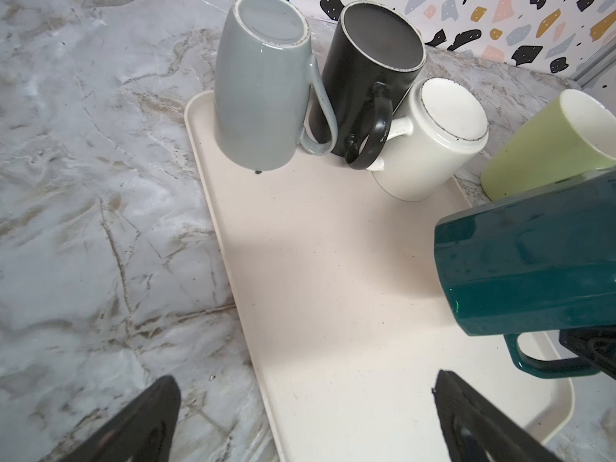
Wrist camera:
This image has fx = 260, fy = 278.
<question>would 9 centimetres of forward travel leave the gripper short of the teal glazed ceramic mug near (560,256)</question>
<answer>no</answer>
<question>How far to go forward till I'm level with the flat beige rectangular tray near (323,280)? No need to be exact.</question>
<answer>12 centimetres</answer>
<question>Could you estimate how far the upright pale green mug near (556,143) is from the fingertips of the gripper? No need to be exact.</question>
<answer>31 centimetres</answer>
<question>In the wrist camera image, what side-to-side and up-down translation aligns the tool tip with the teal glazed ceramic mug near (560,256)? No need to be exact.</question>
<answer>right 13 centimetres, up 2 centimetres</answer>
<question>How much up or down, in tool terms, separates the jaws' aim from the upside-down white ceramic mug near (431,135)? No need to be exact.</question>
<answer>up 6 centimetres</answer>
